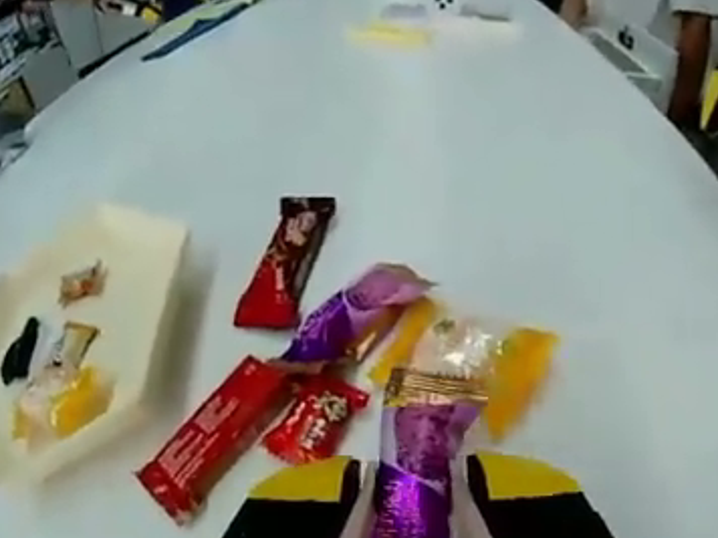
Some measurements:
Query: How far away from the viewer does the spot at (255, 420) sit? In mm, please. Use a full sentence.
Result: From where the picture was taken, the spot at (255, 420) is about 173 mm away.
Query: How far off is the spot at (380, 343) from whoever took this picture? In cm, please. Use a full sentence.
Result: Seen from the camera, the spot at (380, 343) lies at a depth of 19.5 cm.
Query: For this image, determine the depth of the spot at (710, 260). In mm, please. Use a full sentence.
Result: The range from the camera to the spot at (710, 260) is 191 mm.
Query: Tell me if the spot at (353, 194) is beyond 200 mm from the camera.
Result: yes
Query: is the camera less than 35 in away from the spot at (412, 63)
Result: yes
